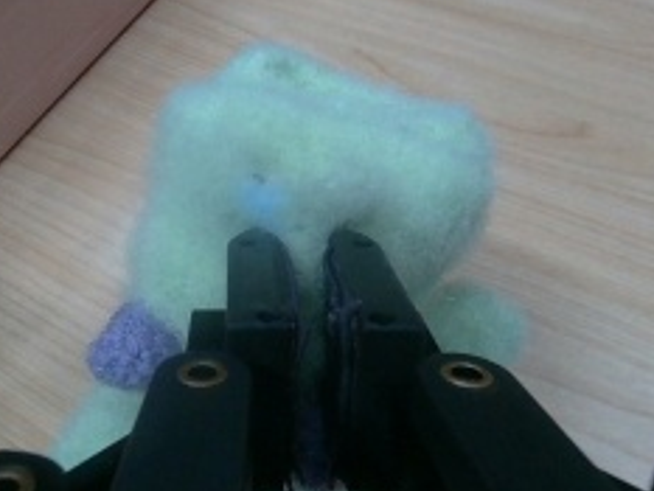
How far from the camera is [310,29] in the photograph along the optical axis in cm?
27.9

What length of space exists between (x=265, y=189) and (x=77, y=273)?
0.493ft

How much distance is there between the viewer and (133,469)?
5.1 cm

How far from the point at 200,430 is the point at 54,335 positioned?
0.550ft

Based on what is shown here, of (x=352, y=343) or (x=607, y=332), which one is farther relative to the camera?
(x=607, y=332)

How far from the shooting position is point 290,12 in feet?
0.937

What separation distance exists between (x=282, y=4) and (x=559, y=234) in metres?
0.163

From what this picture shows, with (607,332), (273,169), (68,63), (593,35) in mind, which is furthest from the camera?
(593,35)

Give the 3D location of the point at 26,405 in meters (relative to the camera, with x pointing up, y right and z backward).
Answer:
(-0.053, -0.099, -0.188)

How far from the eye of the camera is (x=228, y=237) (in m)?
0.091

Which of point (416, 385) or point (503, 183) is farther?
point (503, 183)

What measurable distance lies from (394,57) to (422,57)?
12 mm

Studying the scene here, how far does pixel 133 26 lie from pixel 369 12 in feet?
0.363

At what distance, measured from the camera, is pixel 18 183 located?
0.234 m

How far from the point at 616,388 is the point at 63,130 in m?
0.225

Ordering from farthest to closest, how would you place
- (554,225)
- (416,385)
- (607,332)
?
(554,225)
(607,332)
(416,385)

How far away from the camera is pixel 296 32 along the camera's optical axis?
10.93 inches

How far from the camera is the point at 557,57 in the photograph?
0.269 m

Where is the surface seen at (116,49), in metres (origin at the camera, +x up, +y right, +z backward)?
(0.092, -0.098, -0.274)

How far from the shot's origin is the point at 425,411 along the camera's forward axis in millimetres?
66

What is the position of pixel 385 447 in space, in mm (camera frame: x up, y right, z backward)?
(-25, 7, -75)

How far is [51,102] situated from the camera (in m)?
0.249

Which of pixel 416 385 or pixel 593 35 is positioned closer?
pixel 416 385
